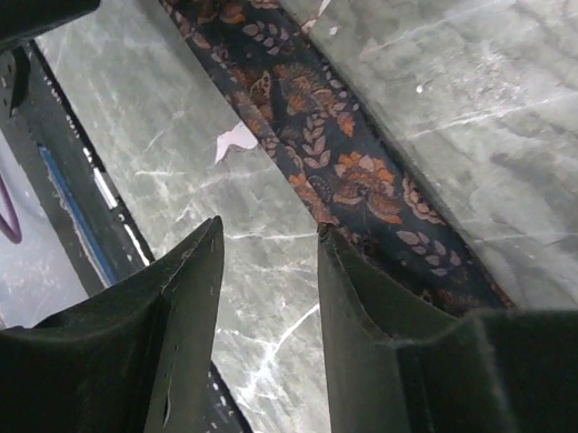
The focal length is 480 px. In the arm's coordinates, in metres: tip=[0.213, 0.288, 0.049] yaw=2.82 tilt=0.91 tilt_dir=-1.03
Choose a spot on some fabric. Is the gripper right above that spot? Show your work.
Fabric: at (286, 90)
Where the gripper would land: (327, 205)
Gap right in the image ≈ -0.021 m
Gap up in the image ≈ 0.037 m
Image right, in the arm's axes = (cos(yaw), sin(yaw)) = (cos(2.82), sin(2.82)) = (-0.949, 0.316)
Image up, in the arm's axes = (-sin(yaw), cos(yaw)) = (-0.316, -0.949)
Move = gap right · image right + gap up · image up = -0.021 · (-0.949, 0.316) + 0.037 · (-0.316, -0.949) = (0.008, -0.042) m
New position = tip + move = (0.213, 0.288) + (0.008, -0.042) = (0.221, 0.246) m
Distance to move = √(0.008² + (-0.042)²) = 0.043 m
Lined up (within 0.02 m)? 0.043 ≥ 0.02, so no
